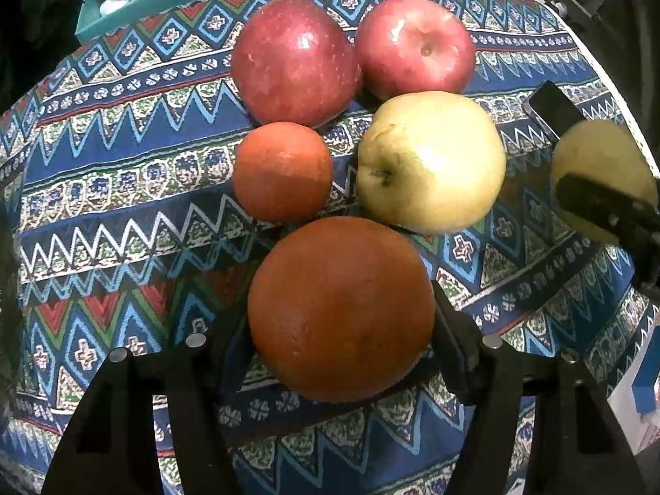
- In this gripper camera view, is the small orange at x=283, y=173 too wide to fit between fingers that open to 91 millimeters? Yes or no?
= No.
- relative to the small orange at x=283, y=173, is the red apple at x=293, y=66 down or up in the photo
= up
